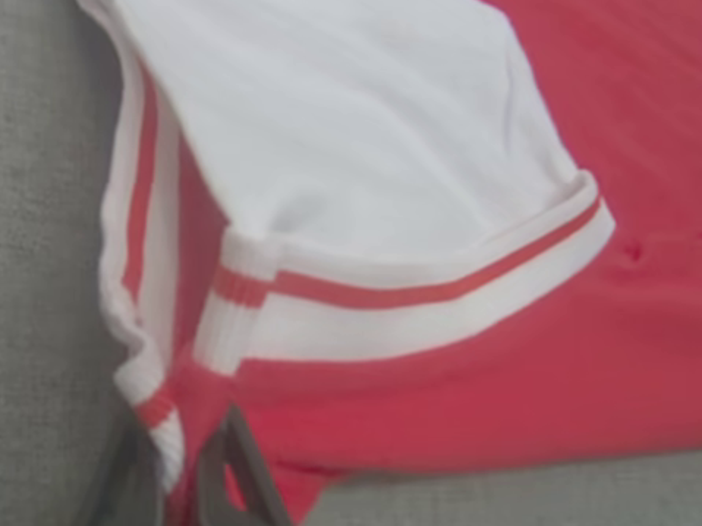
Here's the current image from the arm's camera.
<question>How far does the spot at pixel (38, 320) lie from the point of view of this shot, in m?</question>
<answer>0.123</answer>
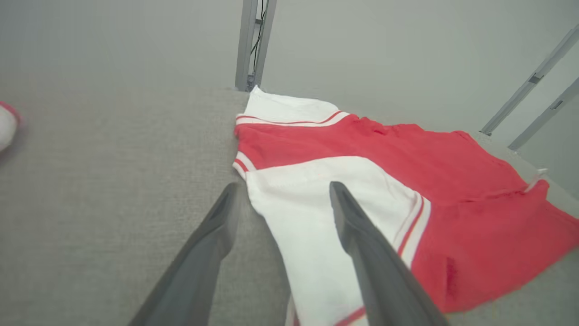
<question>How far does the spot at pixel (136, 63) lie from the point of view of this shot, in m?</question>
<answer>0.521</answer>
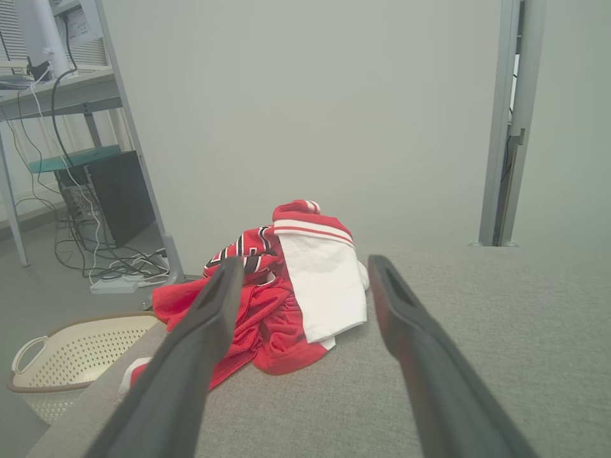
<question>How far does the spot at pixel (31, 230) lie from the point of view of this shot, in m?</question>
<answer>2.357</answer>
